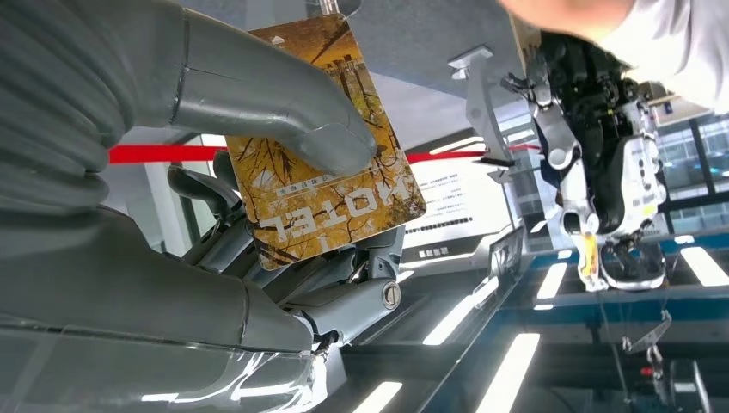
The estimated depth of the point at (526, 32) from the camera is 226 cm.
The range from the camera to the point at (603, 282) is 167 cm.
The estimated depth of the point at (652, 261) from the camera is 163 cm.
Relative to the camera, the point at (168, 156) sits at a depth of 100 cm.
